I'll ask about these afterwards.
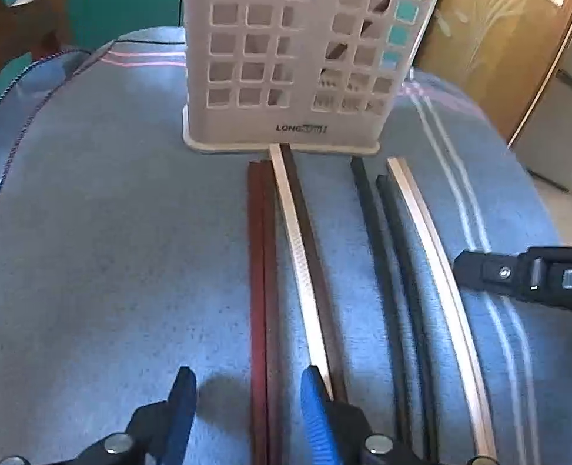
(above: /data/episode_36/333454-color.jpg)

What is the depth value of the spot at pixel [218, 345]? 135 mm
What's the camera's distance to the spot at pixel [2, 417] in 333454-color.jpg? 89 mm
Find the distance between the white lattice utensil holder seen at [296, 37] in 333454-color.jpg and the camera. 175 mm
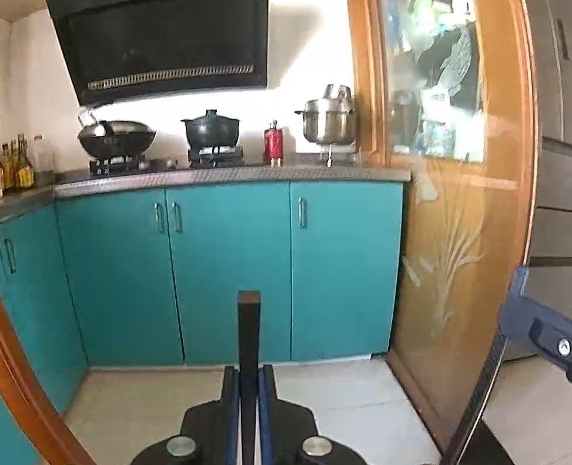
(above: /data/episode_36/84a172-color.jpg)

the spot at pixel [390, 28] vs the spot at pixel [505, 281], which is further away the spot at pixel [390, 28]
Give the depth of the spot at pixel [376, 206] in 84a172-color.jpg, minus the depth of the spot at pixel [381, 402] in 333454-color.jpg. 1136 mm
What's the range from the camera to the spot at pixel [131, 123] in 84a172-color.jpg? 1265 mm
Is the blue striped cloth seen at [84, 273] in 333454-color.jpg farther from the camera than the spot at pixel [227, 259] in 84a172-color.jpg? no
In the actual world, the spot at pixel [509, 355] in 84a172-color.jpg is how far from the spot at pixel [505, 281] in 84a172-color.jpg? 871 mm
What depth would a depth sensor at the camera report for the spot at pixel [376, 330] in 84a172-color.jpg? 1392 mm
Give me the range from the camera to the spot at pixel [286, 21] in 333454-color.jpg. 167 mm
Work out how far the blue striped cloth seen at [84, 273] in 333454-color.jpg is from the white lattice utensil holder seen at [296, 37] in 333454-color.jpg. 158 mm
